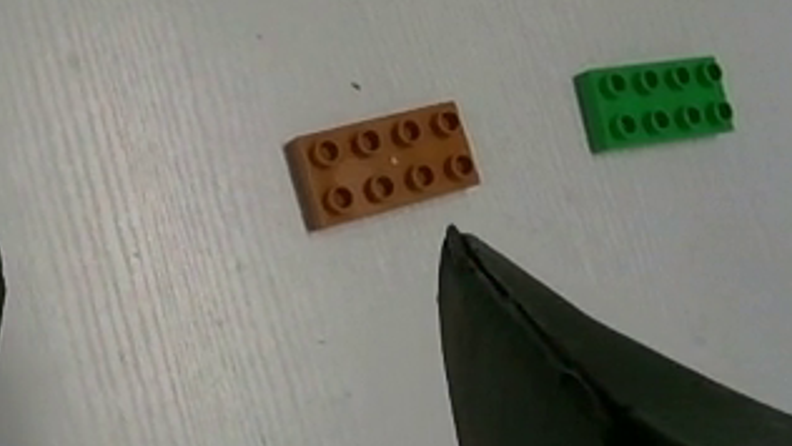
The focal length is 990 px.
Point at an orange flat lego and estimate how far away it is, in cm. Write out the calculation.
Pixel: (384, 161)
Edges: (371, 120), (394, 209)
Size in pixels = √((394 - 371)² + (209 - 120)²) = 92 px
Real size ≈ 3.1 cm
Distance = focal length · real size / size in pixels = 990 · 3.1 / 92 = 33.4 cm
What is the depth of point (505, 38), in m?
0.37
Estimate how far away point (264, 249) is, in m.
0.32
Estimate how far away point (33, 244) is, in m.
0.30
